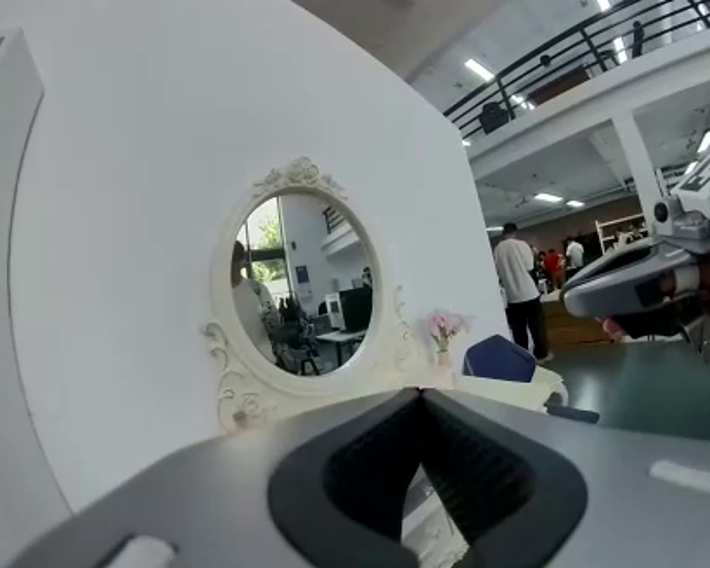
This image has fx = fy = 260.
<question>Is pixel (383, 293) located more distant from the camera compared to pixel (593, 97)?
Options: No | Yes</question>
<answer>No</answer>
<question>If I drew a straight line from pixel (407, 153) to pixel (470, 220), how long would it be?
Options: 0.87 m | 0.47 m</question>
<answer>0.47 m</answer>
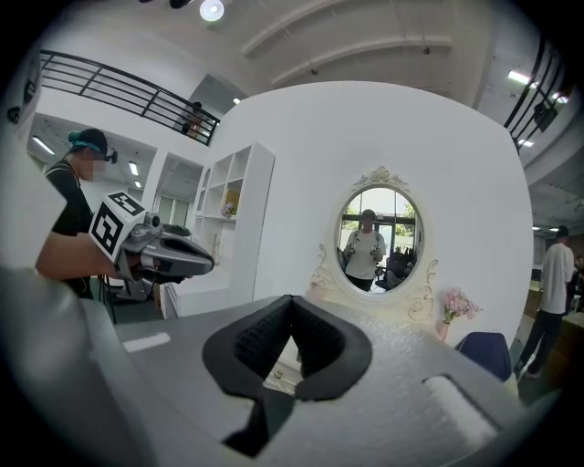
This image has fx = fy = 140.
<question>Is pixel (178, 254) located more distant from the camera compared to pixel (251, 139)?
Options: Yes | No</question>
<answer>No</answer>
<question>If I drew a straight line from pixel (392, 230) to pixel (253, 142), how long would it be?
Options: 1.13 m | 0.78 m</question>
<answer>1.13 m</answer>
